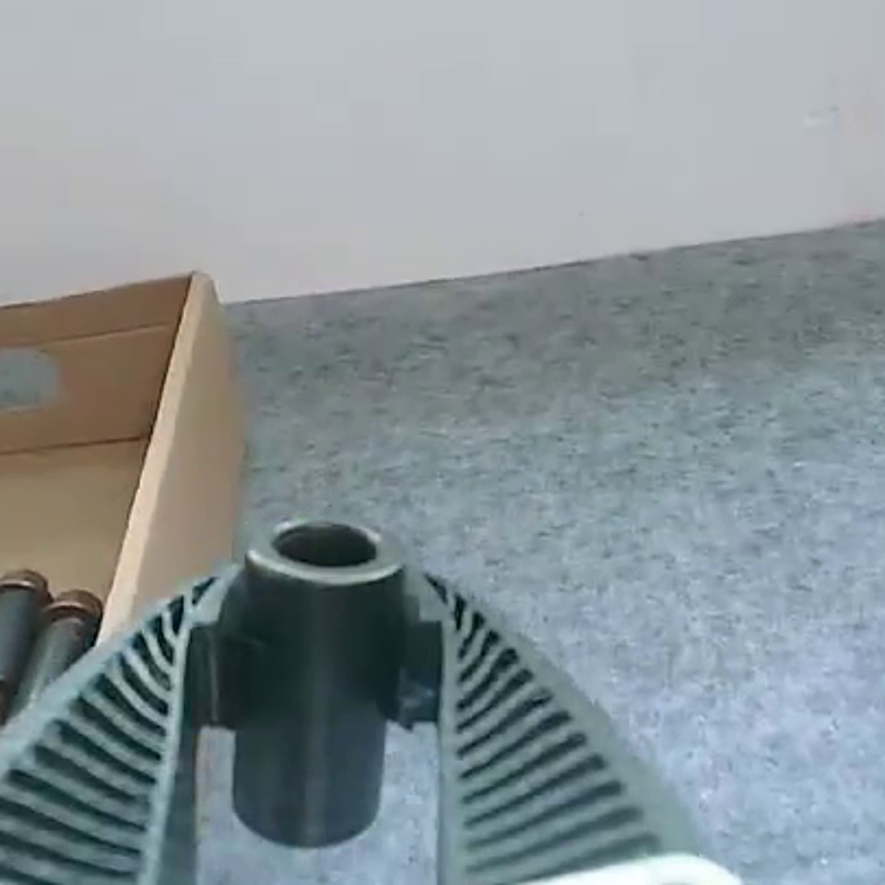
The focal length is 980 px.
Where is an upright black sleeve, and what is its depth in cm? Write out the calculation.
Location: (317, 750)
Opposite edges: (308, 847), (321, 524)
Size in pixels = √((321 − 308)² + (847 − 524)²) = 323 px
Actual size ≈ 4.2 cm
Distance = focal length × actual size ÷ size in pixels = 980 × 4.2 ÷ 323 = 12.7 cm
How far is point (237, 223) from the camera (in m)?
0.45
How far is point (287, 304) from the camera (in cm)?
49.3
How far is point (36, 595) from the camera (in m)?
0.30
